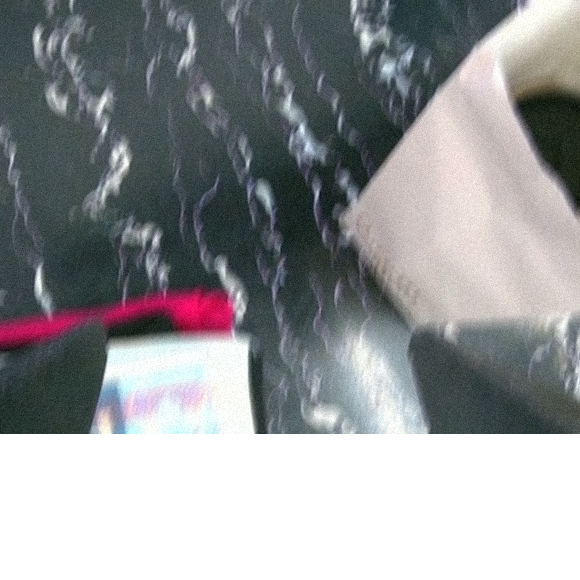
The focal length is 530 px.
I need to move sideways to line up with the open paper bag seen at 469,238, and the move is 102 millimetres right.
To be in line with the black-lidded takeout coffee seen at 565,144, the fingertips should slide 197 millimetres right.
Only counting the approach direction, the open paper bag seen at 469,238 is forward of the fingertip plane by 100 millimetres.
